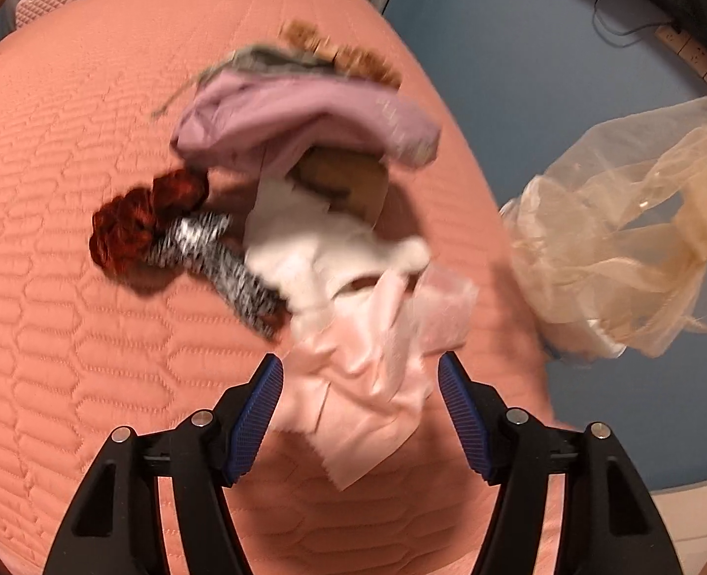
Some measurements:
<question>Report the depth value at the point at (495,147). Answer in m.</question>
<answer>0.860 m</answer>
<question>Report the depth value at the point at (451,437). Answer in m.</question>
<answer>0.173 m</answer>
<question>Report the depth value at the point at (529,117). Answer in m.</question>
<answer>0.697 m</answer>
